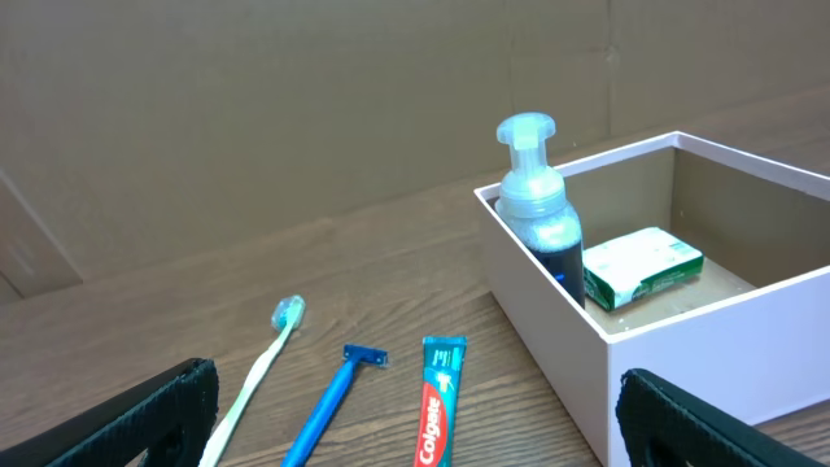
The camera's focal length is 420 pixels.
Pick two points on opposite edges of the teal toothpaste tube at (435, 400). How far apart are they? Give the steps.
Actual span ~ 2.3 cm
Edge pixels: (421, 400), (456, 402)
Span in pixels = sqrt((456 - 421)**2 + (402 - 400)**2) = 35 px
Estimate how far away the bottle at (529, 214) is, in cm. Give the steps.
Actual span ~ 4.3 cm
Edge pixels: (504, 221), (569, 205)
Span in pixels = sqrt((569 - 504)**2 + (221 - 205)**2) = 67 px
Distance = focal length * actual span / span in pixels = 420 * 4.3 / 67 = 27.0 cm
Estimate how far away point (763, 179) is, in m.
0.294
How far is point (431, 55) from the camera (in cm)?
53.5
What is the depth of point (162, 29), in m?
0.472
